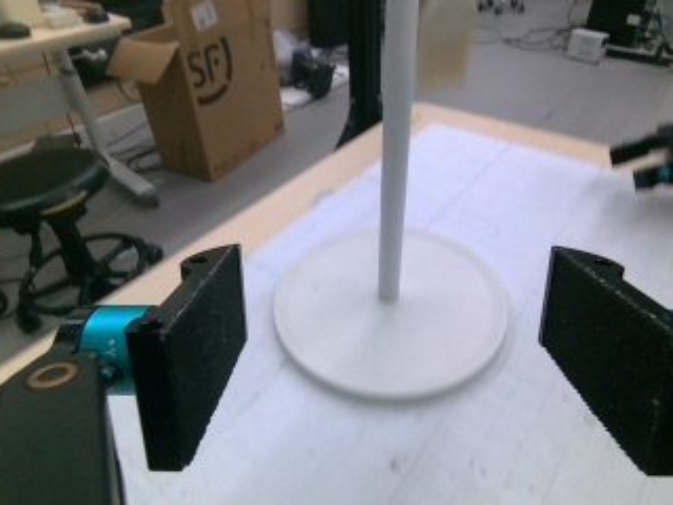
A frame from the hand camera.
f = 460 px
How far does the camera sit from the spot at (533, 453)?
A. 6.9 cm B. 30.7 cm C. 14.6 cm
B
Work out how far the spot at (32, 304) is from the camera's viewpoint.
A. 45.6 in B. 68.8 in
A
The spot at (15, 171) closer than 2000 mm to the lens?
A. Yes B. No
A
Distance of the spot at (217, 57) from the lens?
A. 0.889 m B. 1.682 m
B
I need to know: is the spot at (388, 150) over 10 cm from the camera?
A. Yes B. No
A
